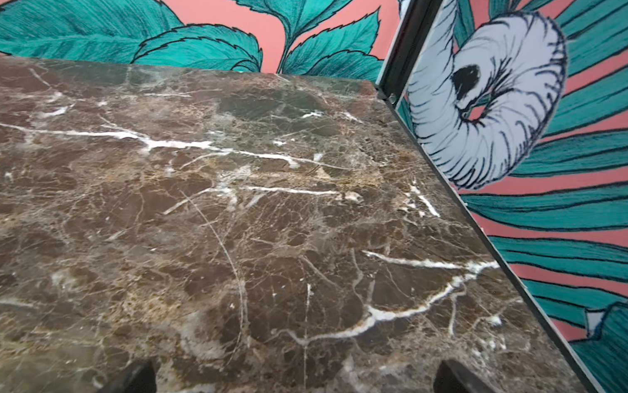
lens-to-surface at (414, 256) distance (millimetres): 229
farthest of the surface at (307, 373) and the surface at (594, 374): surface at (594, 374)
sensor-to-surface at (353, 177) distance (millimetres): 277
greater camera distance (the surface at (598, 234), the surface at (38, 240)): surface at (598, 234)
spatial distance the surface at (598, 234) to the surface at (594, 374) (millimetres): 109
the surface at (146, 293) depth (from camera) (millimetres): 163
